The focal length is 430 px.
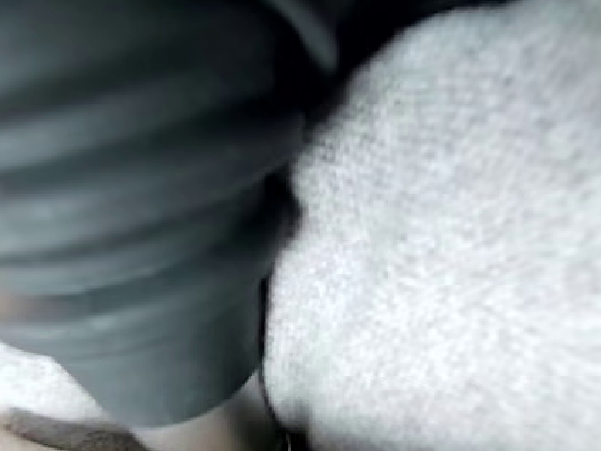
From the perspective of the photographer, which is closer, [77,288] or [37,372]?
[77,288]

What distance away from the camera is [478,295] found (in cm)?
5.4

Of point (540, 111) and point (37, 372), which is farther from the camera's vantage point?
point (37, 372)

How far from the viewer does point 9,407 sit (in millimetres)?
93

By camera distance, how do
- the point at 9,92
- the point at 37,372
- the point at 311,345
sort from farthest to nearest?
the point at 37,372, the point at 311,345, the point at 9,92

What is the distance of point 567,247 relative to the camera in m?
0.053

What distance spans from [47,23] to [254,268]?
3.5 cm

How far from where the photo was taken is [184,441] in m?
0.072

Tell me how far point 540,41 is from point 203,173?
0.183 ft

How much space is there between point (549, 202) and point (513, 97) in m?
0.019

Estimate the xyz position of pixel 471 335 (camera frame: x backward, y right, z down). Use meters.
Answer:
(-0.054, 0.023, 0.015)

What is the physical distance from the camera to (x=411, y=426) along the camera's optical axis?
0.059 m

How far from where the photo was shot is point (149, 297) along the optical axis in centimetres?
5.8

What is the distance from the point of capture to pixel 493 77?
0.069 metres

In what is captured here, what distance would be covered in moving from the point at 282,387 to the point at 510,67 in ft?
0.209

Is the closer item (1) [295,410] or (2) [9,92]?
(2) [9,92]

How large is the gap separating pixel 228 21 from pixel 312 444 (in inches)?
2.53

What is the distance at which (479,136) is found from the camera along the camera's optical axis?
0.211ft

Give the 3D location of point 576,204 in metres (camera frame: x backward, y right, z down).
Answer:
(-0.053, 0.036, -0.003)

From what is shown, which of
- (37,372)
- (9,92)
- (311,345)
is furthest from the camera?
(37,372)

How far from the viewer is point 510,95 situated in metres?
0.066

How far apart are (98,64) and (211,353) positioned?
1.59 inches

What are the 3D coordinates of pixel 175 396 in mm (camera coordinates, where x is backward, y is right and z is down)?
(-66, -20, 27)
